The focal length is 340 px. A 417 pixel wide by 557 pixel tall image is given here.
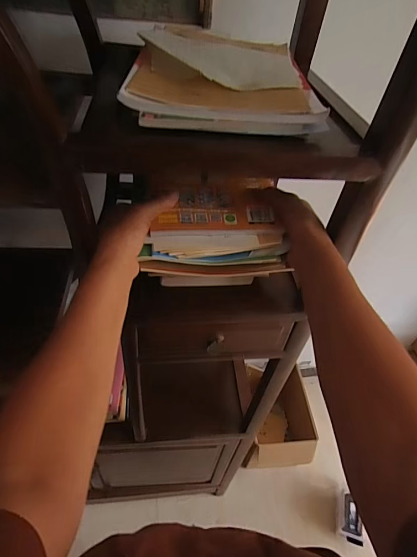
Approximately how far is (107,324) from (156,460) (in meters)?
0.966

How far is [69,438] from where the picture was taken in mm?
301

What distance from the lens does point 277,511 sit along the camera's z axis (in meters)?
1.298

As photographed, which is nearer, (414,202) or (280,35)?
(280,35)

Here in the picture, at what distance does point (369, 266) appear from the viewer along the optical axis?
171.3 cm

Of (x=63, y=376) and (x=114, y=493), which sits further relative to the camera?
(x=114, y=493)

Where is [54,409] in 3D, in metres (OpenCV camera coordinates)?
(-0.135, 0.114, 0.300)

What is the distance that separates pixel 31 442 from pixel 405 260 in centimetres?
174.3

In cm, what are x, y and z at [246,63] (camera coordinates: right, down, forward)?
(4.9, -27.4, 43.8)

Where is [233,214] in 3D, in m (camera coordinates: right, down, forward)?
(0.031, -0.081, 0.437)

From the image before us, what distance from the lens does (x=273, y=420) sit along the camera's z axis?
1440mm

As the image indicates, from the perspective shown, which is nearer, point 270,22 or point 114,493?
point 270,22

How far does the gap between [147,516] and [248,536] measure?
1017 mm

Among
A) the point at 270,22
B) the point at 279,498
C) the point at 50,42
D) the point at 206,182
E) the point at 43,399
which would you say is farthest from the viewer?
the point at 279,498

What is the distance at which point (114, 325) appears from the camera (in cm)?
36.1

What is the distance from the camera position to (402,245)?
5.293ft

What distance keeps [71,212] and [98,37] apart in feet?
1.076

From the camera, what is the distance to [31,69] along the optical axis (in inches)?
10.63

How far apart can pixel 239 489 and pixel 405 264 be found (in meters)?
1.235

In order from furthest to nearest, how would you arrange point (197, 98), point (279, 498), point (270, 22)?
point (279, 498)
point (270, 22)
point (197, 98)

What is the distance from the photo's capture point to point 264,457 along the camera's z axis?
4.587 feet

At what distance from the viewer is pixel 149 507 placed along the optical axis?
3.913ft

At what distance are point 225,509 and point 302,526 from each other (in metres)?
0.279
